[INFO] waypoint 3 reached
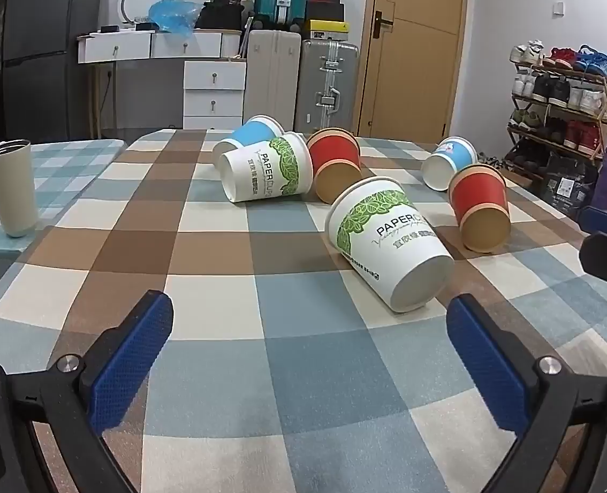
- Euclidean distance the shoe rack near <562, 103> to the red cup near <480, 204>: 2163 millimetres
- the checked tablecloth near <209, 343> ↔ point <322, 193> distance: 257 millimetres
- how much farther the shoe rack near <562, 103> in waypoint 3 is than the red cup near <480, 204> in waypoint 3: 1225 millimetres
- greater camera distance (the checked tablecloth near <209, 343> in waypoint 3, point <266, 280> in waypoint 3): Point <266, 280> in waypoint 3
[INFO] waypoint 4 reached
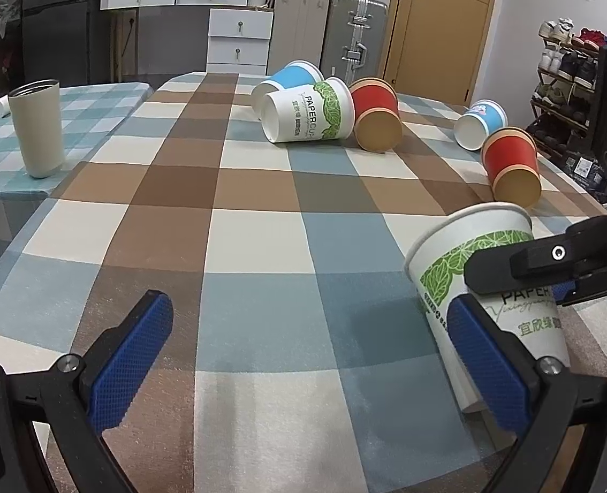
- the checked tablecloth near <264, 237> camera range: 258 millimetres
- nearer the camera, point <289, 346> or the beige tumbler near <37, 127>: Point <289, 346>
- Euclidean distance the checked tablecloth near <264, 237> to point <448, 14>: 3320 millimetres
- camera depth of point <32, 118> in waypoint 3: 1568 millimetres
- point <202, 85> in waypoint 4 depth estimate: 579 millimetres
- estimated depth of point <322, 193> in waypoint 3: 413 millimetres
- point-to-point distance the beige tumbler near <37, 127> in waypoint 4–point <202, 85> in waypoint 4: 342 millimetres
